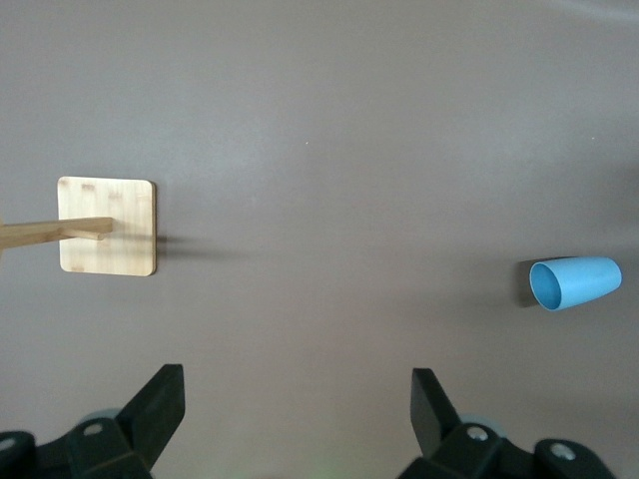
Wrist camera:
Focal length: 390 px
[INFO] the cup near (575, 283) range from camera: 57 cm
[INFO] distance between the spot at (430, 340) and the cup near (575, 283): 24 cm
[INFO] camera-to-spot at (430, 340) distance: 66 cm
[INFO] the spot at (256, 450) depth: 69 cm
[INFO] shallower of the spot at (461, 445) and the spot at (351, 359): the spot at (461, 445)
[INFO] the spot at (198, 342) camera depth: 67 cm
[INFO] the spot at (517, 243) depth estimate: 63 cm
